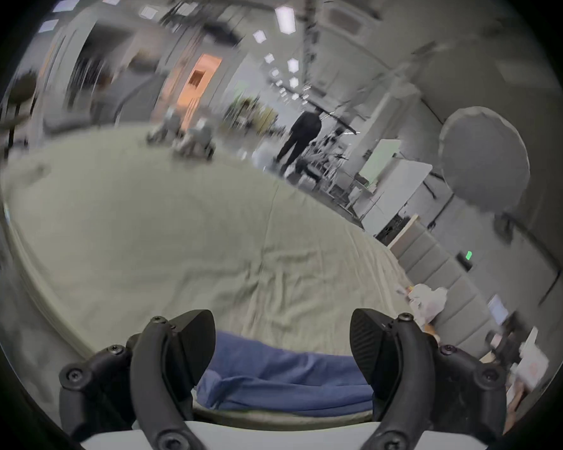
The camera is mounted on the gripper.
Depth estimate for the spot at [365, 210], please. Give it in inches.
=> approximately 146.0 inches
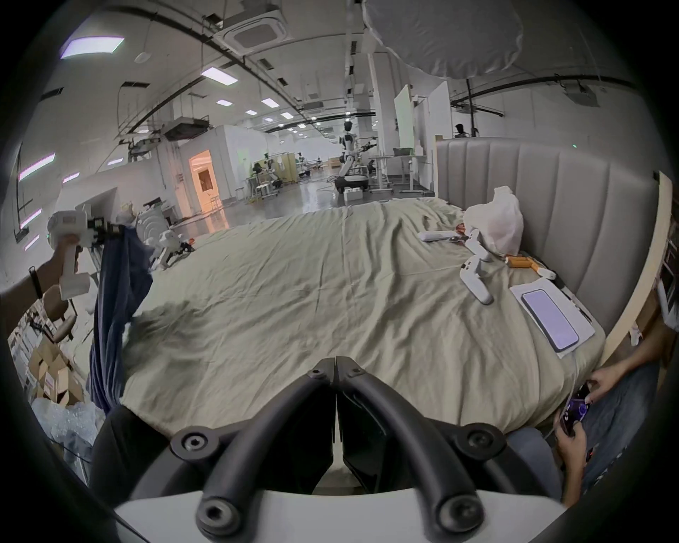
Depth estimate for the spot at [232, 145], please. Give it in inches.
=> approximately 216.5 inches
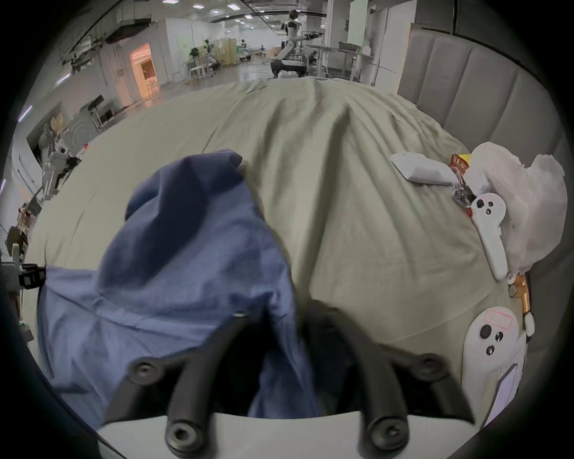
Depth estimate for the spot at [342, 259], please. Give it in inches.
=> approximately 4.8 inches
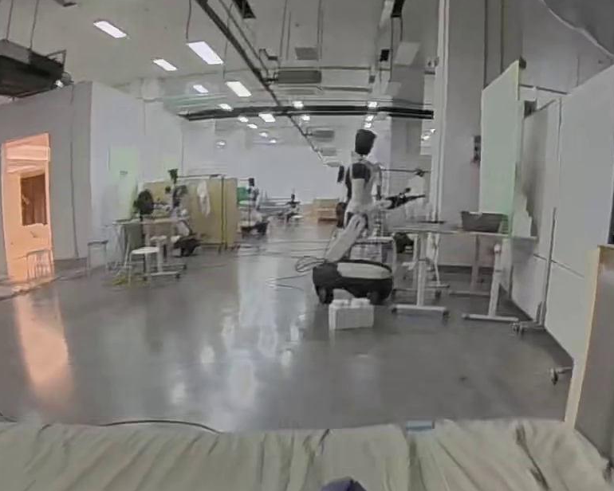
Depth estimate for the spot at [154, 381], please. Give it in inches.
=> approximately 96.6 inches
